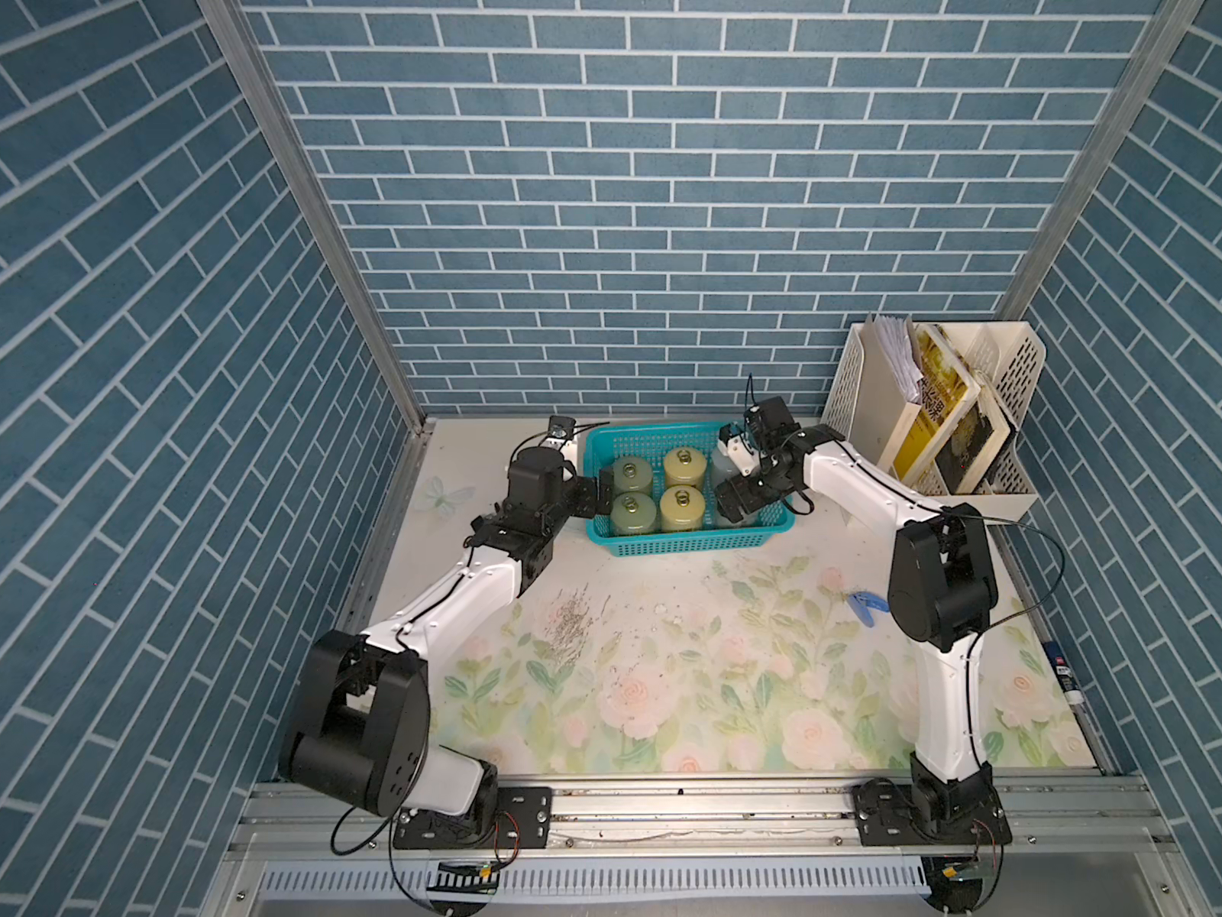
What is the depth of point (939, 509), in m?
0.586
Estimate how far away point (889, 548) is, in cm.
57.3
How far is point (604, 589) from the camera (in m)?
0.976
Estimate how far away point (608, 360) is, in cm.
115.0
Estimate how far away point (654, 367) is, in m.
1.173
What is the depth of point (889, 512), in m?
0.601
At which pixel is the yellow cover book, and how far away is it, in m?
(948, 385), 0.946 m
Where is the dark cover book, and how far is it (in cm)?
(981, 429), 95.4 cm
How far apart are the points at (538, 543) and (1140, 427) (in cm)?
83.7
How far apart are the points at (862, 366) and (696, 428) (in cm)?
31.9
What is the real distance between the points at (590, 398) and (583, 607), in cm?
49.1
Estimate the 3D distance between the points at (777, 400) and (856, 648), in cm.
42.5
